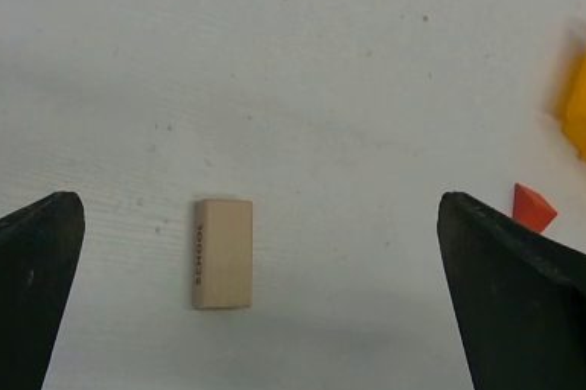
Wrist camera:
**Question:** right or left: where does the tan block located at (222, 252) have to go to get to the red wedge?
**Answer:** Right.

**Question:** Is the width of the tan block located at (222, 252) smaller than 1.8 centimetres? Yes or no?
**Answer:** No.

